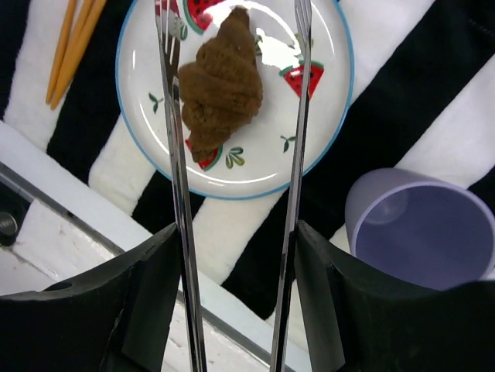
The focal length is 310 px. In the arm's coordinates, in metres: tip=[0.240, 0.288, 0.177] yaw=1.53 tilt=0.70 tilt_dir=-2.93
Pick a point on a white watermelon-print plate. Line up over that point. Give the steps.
White watermelon-print plate: pixel (325, 116)
Where the gripper would land: (274, 180)
Offset right in the picture: about 0.043 m
Offset up in the picture: about 0.056 m
Picture right, in the arm's axes = (cos(yaw), sin(yaw)) = (cos(1.53), sin(1.53)) = (0.041, 0.999)
Picture up, in the arm's axes = (-sin(yaw), cos(yaw)) = (-0.999, 0.041)
Move = offset right * picture right + offset up * picture up = 0.043 * (0.041, 0.999) + 0.056 * (-0.999, 0.041) = (-0.054, 0.045) m
Target = tip + move = (0.240, 0.288) + (-0.054, 0.045) = (0.186, 0.333) m
Distance to move = sqrt((-0.054)^2 + 0.045^2) = 0.070 m
Lined up to begin with (within 0.02 m)? 0.070 >= 0.02, so no
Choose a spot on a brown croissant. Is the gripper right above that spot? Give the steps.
Brown croissant: pixel (220, 85)
Where the gripper would land: (274, 180)
Offset right in the picture: about -0.033 m
Offset up in the picture: about 0.079 m
Picture right, in the arm's axes = (cos(yaw), sin(yaw)) = (cos(1.53), sin(1.53)) = (0.041, 0.999)
Picture up, in the arm's axes = (-sin(yaw), cos(yaw)) = (-0.999, 0.041)
Move = offset right * picture right + offset up * picture up = -0.033 * (0.041, 0.999) + 0.079 * (-0.999, 0.041) = (-0.080, -0.030) m
Target = tip + move = (0.240, 0.288) + (-0.080, -0.030) = (0.160, 0.258) m
Distance to move = sqrt((-0.080)^2 + (-0.030)^2) = 0.085 m
Lined up (within 0.02 m)? 0.085 >= 0.02, so no
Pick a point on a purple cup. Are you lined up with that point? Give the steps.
Purple cup: pixel (425, 232)
Where the gripper would land: (274, 180)
Offset right in the picture: about 0.117 m
Offset up in the picture: about -0.029 m
Picture right, in the arm's axes = (cos(yaw), sin(yaw)) = (cos(1.53), sin(1.53)) = (0.041, 0.999)
Picture up, in the arm's axes = (-sin(yaw), cos(yaw)) = (-0.999, 0.041)
Move = offset right * picture right + offset up * picture up = 0.117 * (0.041, 0.999) + (-0.029) * (-0.999, 0.041) = (0.034, 0.116) m
Target = tip + move = (0.240, 0.288) + (0.034, 0.116) = (0.274, 0.404) m
Distance to move = sqrt(0.034^2 + 0.116^2) = 0.121 m
Lined up (within 0.02 m)? 0.121 >= 0.02, so no
